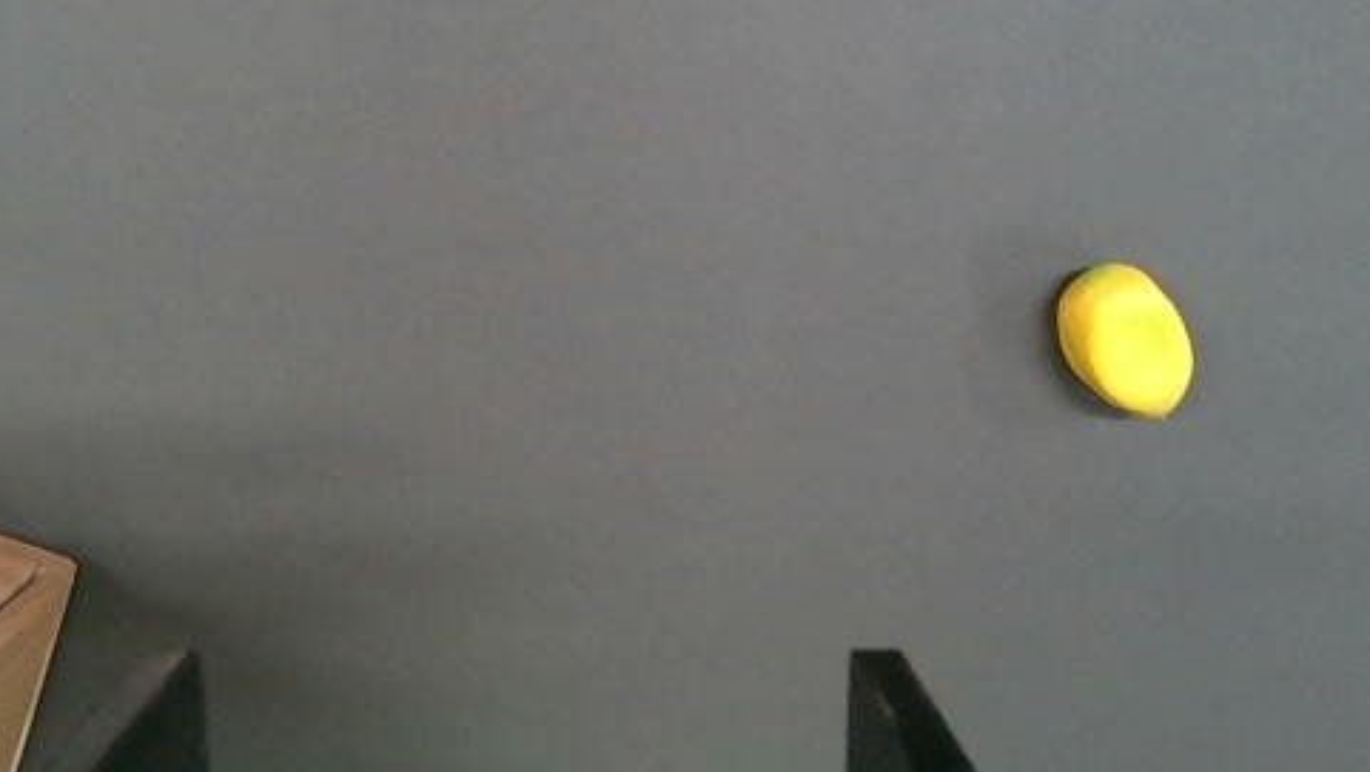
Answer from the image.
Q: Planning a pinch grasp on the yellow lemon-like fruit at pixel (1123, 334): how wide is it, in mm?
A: 77
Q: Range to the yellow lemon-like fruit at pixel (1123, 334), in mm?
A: 544
